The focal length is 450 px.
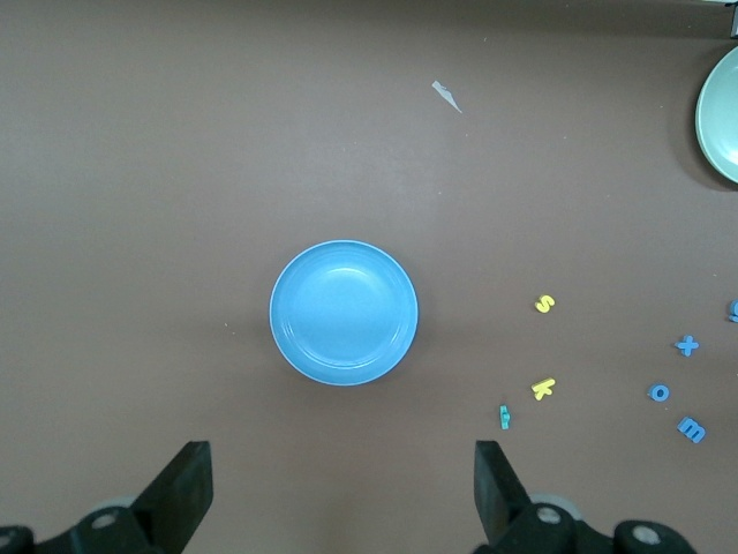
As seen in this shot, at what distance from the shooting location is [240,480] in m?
0.643

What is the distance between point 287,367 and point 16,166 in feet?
1.471

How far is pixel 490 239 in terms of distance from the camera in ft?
2.022

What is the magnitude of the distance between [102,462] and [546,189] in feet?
2.411

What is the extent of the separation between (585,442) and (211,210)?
62.8 centimetres

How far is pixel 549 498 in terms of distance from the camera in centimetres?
66.0

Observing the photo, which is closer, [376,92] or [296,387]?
[376,92]

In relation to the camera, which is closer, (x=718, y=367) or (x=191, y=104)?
(x=191, y=104)

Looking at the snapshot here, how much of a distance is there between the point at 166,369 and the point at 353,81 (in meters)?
0.471

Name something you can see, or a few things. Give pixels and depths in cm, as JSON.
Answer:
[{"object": "blue plate", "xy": [344, 313], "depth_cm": 61.5}]

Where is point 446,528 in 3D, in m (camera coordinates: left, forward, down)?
(-0.110, 0.660, 0.366)

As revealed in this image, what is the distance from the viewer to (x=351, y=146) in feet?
1.963

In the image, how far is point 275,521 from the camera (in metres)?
0.651

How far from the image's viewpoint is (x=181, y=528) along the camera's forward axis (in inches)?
5.00

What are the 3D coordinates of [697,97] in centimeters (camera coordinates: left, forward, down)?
(-44.4, 60.6, -25.2)

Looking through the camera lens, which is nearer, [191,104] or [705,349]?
[191,104]

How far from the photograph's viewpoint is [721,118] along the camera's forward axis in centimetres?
60.0

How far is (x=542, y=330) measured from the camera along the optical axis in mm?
632
